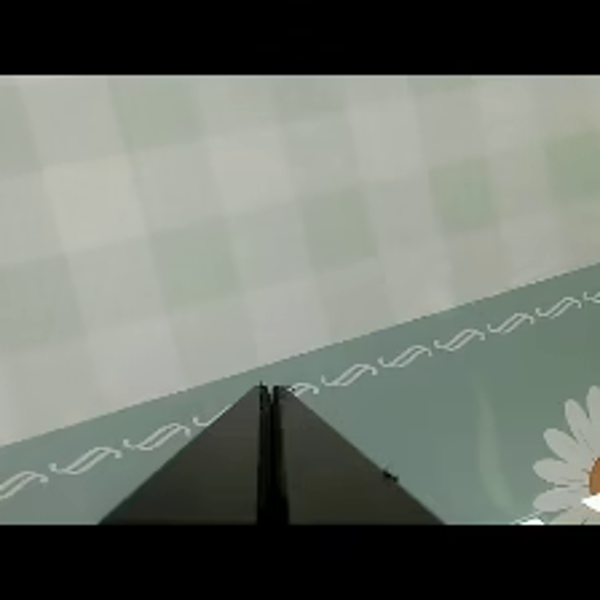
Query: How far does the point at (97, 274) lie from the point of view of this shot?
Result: Approx. 0.307 m
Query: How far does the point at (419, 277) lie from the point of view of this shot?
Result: Approx. 0.360 m
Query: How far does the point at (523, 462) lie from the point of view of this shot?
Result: Approx. 0.385 m
